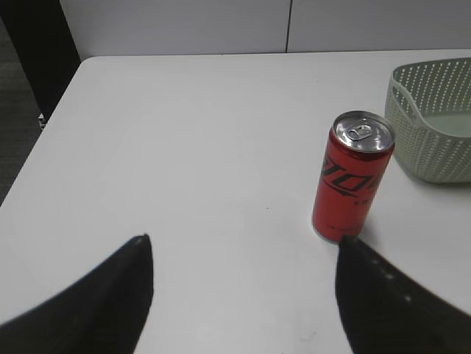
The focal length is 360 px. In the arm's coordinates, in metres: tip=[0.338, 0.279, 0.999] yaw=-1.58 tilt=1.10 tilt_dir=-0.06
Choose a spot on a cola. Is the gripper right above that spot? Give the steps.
Cola: pixel (352, 179)
Where the gripper would land: below the image
Error right in the image ≈ 0.116 m
Error up in the image ≈ 0.159 m
Image right, in the arm's axes = (cos(yaw), sin(yaw)) = (cos(-1.58), sin(-1.58)) = (-0.009, -1.000)
Image up, in the arm's axes = (-sin(yaw), cos(yaw)) = (1.000, -0.009)
Move = error right * image right + error up * image up = 0.116 * (-0.009, -1.000) + 0.159 * (1.000, -0.009) = (0.158, -0.117) m
Goal = tip + move = (0.338, 0.279) + (0.158, -0.117) = (0.496, 0.162) m
Distance to move = sqrt(0.158^2 + (-0.117)^2) = 0.197 m
Lined up (within 0.02 m)? 0.197 >= 0.02, so no
